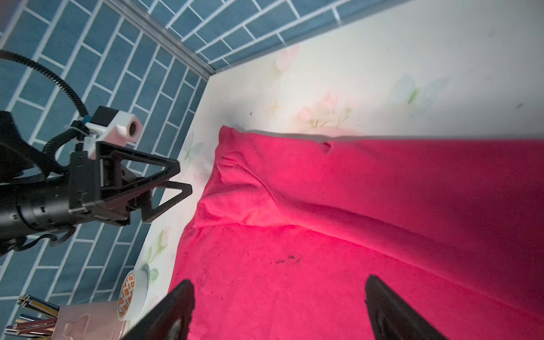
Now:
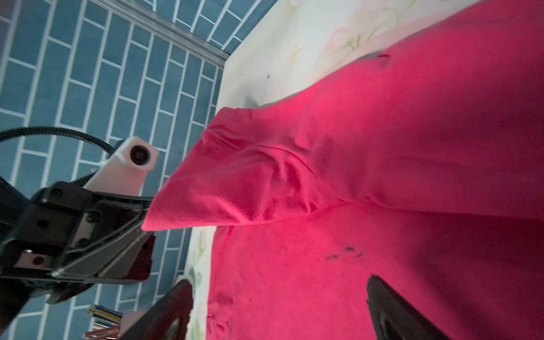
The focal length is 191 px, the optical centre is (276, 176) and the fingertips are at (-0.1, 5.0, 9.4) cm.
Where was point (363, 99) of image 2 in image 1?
[313, 167]
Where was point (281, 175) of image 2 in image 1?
[253, 196]
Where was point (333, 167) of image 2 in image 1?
[288, 200]
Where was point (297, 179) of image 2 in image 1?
[263, 202]
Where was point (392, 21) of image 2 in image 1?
[335, 122]
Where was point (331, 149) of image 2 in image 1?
[288, 189]
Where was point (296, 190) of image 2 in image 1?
[263, 213]
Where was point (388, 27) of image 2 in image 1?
[333, 124]
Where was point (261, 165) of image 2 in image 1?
[240, 185]
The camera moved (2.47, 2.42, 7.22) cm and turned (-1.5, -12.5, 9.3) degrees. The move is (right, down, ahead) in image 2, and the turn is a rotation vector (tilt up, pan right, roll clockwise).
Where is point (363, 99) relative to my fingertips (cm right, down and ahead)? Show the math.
Match in image 1: (313, 167)
Lens distortion: small, but non-square pixels can throw off triangulation
Estimated depth ≈ 13.2 cm
Right of the camera ≈ 6.1 cm
Down from the camera ≈ -5.0 cm
From the fingertips = (right, down, depth) − fingertips = (6.1, -5.0, 13.2) − (-0.1, 5.0, 9.4) = (6.2, -10.0, 3.8) cm
Would closing now pinch that exact spot? no
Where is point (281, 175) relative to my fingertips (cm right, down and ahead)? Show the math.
Match in image 1: (253, 196)
Lens distortion: small, but non-square pixels can throw off triangulation
Estimated depth ≈ 16.7 cm
Right of the camera = (x − centre x) × depth / focal length = (281 − 276) × 16.7 / 191 = 0.4 cm
Down from the camera = (y − centre y) × depth / focal length = (175 − 176) × 16.7 / 191 = -0.1 cm
From the fingertips = (right, down, depth) − fingertips = (0.4, -0.1, 16.7) − (-0.1, 5.0, 9.4) = (0.5, -5.1, 7.3) cm
Would closing now pinch that exact spot? no
